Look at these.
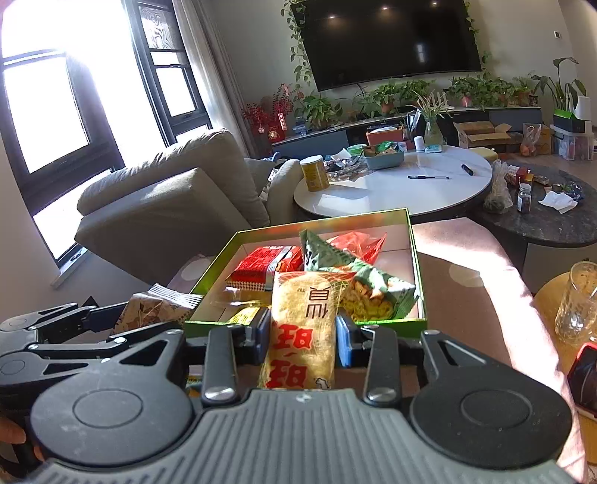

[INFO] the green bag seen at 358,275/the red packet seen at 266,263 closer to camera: green bag
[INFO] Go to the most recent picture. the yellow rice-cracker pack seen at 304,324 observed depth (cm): 12.9
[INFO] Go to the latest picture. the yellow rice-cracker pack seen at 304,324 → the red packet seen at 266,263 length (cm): 22.0
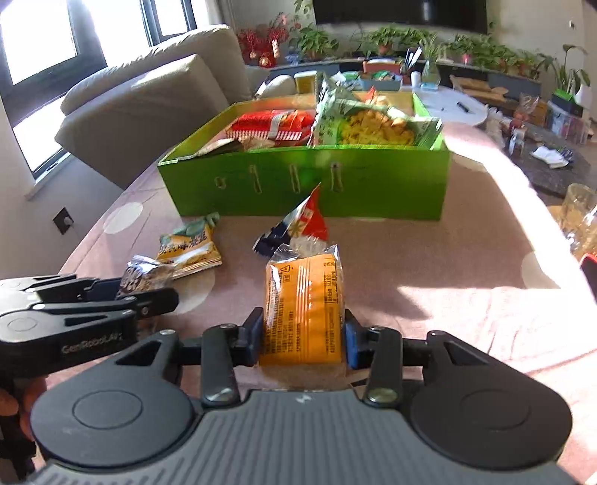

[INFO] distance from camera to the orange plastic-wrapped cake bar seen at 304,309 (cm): 12.1
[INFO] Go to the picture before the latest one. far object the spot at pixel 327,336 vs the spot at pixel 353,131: spot at pixel 353,131
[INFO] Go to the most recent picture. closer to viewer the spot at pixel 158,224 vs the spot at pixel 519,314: spot at pixel 519,314
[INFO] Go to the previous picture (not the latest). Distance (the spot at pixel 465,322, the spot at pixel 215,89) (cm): 242.5
